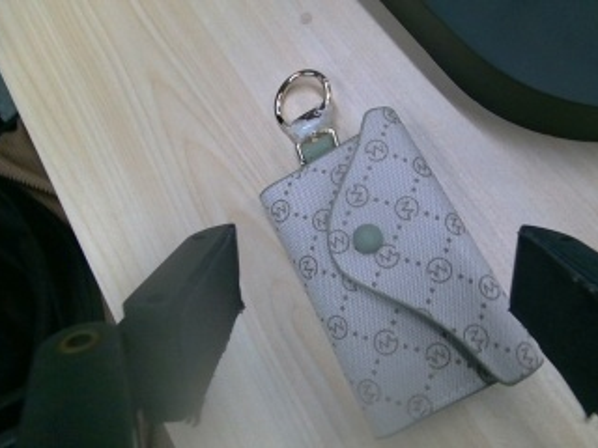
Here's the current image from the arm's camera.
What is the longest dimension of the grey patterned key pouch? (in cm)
10.0
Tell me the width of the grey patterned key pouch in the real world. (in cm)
6.2
